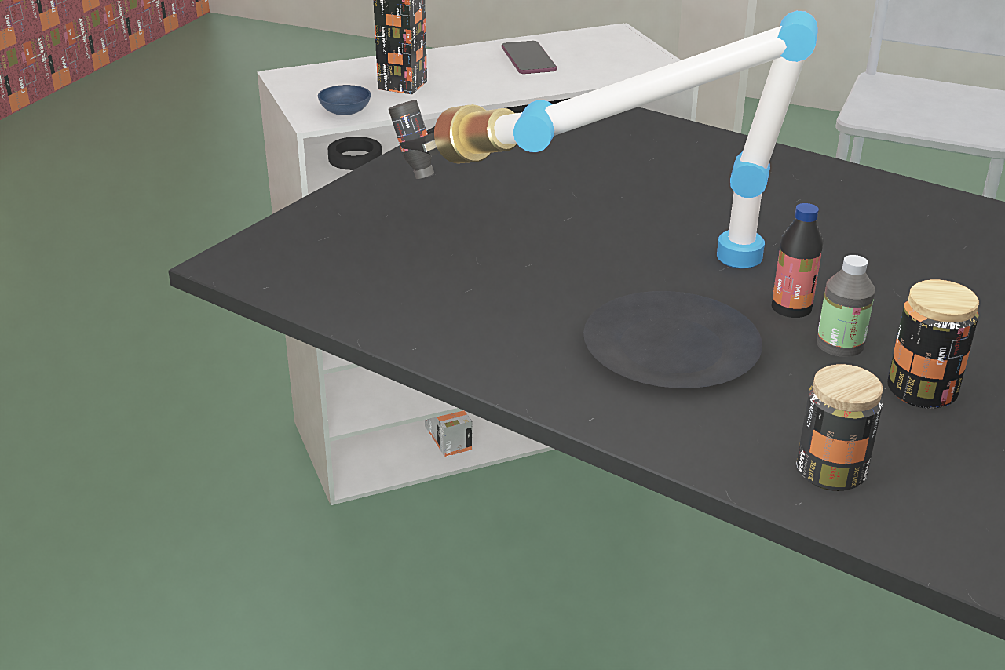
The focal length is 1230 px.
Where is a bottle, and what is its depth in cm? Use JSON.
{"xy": [846, 309], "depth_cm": 160.0}
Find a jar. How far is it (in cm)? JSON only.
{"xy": [839, 427], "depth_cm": 135.3}
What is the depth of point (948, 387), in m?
1.521
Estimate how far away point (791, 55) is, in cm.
164.8
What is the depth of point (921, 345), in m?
1.496
